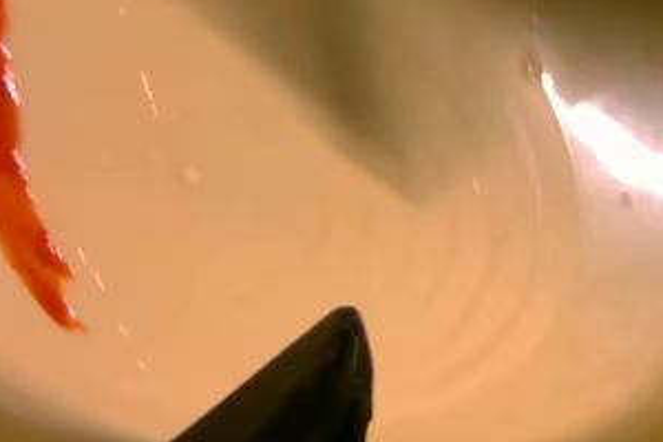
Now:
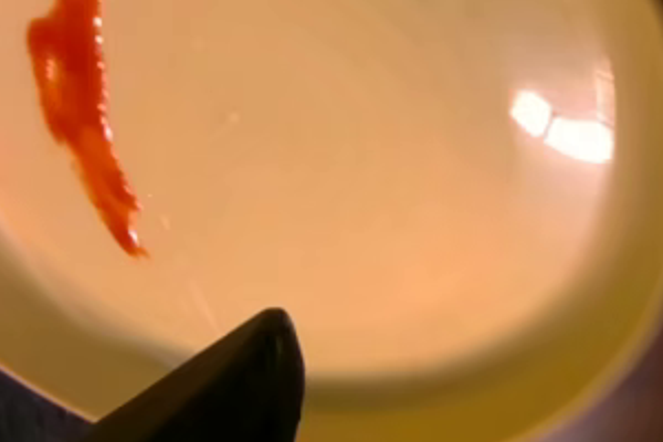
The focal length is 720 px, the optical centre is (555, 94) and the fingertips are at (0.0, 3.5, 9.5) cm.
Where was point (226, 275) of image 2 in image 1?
[185, 357]
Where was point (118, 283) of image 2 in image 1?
[49, 361]
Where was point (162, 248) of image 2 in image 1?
[101, 322]
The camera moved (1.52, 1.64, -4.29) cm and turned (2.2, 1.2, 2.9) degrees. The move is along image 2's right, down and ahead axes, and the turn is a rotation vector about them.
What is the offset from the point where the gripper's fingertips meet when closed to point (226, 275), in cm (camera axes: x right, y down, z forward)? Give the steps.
Same point in image 1: (185, 357)
Lens distortion: small
Corrected for the turn = (185, 357) rotated by (-2.2, -1.2, -2.9) degrees = (175, 411)
Parallax in y = 411 - 275 = 136 px
Pixels from centre = 411 - 94 = 317 px
Depth = (focal length * move down - pixels from centre * move ahead) / parallax = (720 * 1.64 - 317 * (-4.29)) / 136 = (1180.8 - (-1359.93)) / 136 = 2540.73 / 136 = 18.7 cm
Right of the camera = (x - centre x) * depth / focal length = (226 - 555) * 18.7 / 720 = -8.5 cm
Down from the camera = (y - centre y) * depth / focal length = (275 - 94) * 18.7 / 720 = 4.7 cm
Offset = (right, down, depth) - fingertips = (-8.5, 4.7, 18.7) - (0.0, 3.5, 9.5) = (-8.5, 1.2, 9.2) cm
Between the fingers? no
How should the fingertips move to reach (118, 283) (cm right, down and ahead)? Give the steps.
Same point in image 1: (49, 361)
Lens distortion: small
Corrected for the turn = (49, 361) rotated by (-2.2, -1.2, -2.9) degrees = (33, 424)
Parallax in y = 424 - 283 = 141 px
Pixels from centre = 424 - 94 = 330 px
Depth = (focal length * move down - pixels from centre * move ahead) / parallax = (720 * 1.64 - 330 * (-4.29)) / 141 = (1180.8 - (-1415.7)) / 141 = 2596.5 / 141 = 18.4 cm
Right of the camera = (x - centre x) * depth / focal length = (118 - 555) * 18.4 / 720 = -11.2 cm
Down from the camera = (y - centre y) * depth / focal length = (283 - 94) * 18.4 / 720 = 4.8 cm
Offset = (right, down, depth) - fingertips = (-11.2, 4.8, 18.4) - (0.0, 3.5, 9.5) = (-11.2, 1.3, 8.9) cm
Between the fingers? no
